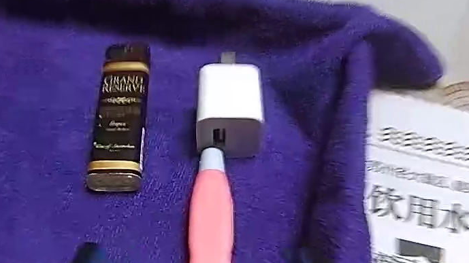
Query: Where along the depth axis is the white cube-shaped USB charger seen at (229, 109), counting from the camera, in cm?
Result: approx. 15.8 centimetres
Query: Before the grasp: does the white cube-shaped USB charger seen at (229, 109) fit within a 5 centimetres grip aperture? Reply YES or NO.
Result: YES
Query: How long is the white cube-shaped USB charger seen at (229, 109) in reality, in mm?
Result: approx. 39 millimetres
